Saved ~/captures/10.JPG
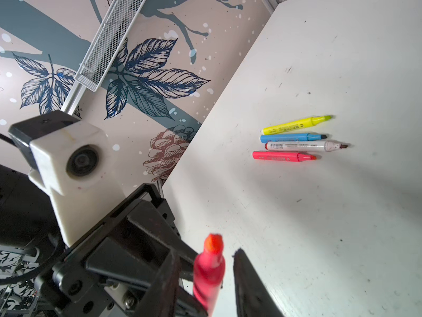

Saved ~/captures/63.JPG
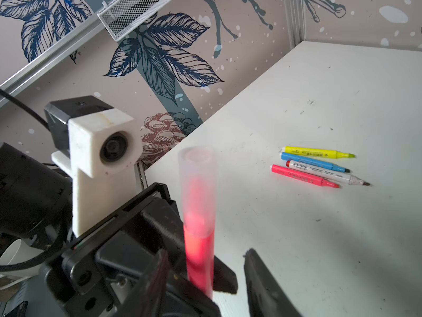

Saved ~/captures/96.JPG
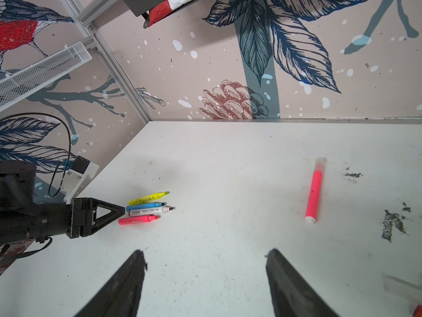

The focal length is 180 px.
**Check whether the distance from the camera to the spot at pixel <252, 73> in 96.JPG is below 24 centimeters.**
no

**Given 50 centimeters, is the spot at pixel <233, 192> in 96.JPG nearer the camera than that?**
yes

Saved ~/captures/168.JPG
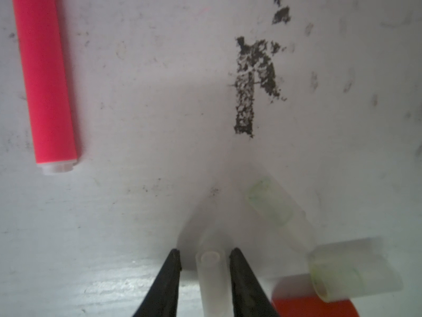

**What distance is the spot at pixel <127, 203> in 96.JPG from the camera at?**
51.3 centimeters

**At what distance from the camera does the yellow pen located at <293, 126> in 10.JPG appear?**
32.1 centimeters

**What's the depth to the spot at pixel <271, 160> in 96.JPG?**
42.5 centimeters

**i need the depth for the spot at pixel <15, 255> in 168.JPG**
9.2 centimeters

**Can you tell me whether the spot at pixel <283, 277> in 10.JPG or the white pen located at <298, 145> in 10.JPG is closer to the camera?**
the spot at pixel <283, 277> in 10.JPG

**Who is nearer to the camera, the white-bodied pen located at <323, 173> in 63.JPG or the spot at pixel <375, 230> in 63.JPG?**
the spot at pixel <375, 230> in 63.JPG

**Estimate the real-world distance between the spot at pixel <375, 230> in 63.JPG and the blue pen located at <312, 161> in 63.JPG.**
13.3 centimeters

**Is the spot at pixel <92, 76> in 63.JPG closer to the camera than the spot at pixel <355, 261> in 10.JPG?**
no

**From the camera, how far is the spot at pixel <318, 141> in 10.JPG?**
27.5 centimeters

